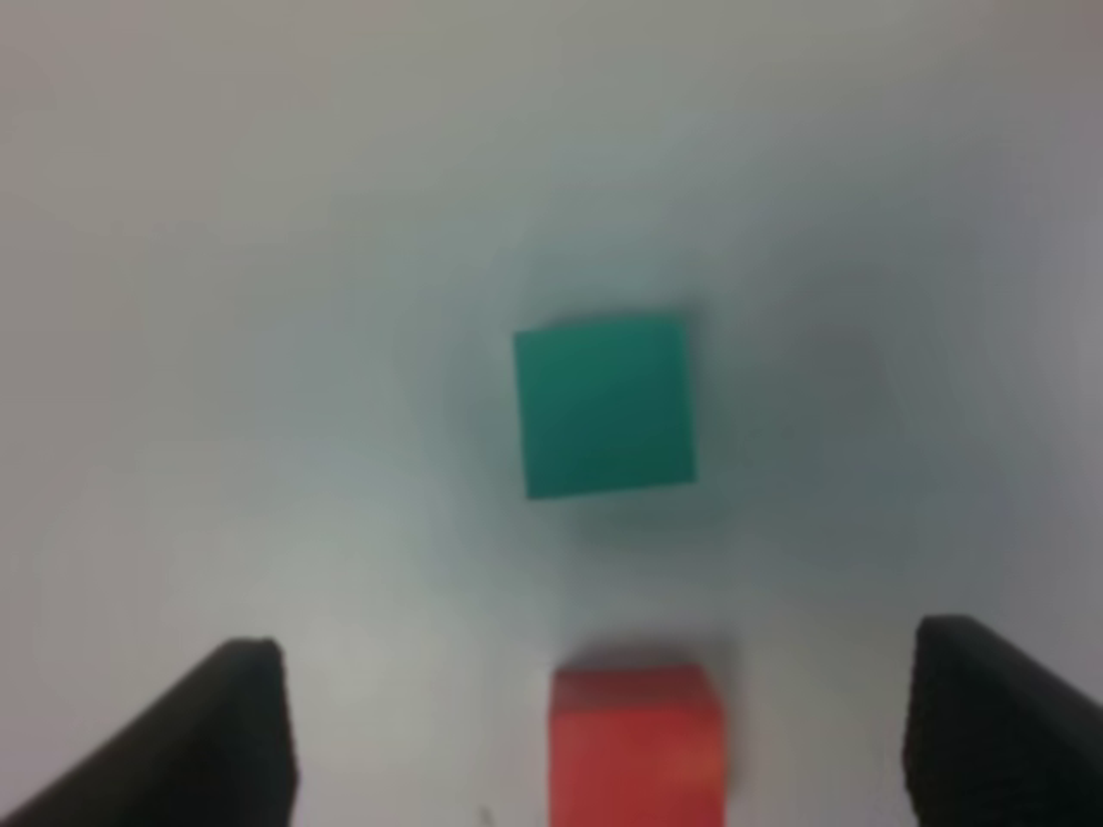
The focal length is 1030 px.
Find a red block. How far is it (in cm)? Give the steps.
Position in the image: (638, 733)
Opposite edges: (550, 746), (724, 746)
Apparent span = 724 - 550 = 174 px
Real span ≈ 3.8 cm
Distance = focal length · real span / apparent span = 1030 · 3.8 / 174 = 22.5 cm
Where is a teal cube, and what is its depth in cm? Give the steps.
Position in the image: (604, 386)
Opposite edges: (596, 322), (613, 490)
Apparent span = √((613 - 596)² + (490 - 322)²) = 169 px
Real span ≈ 3.8 cm
Distance = focal length · real span / apparent span = 1030 · 3.8 / 169 = 23.2 cm
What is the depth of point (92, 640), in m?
0.260
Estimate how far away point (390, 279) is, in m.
0.265
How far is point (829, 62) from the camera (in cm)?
26.5
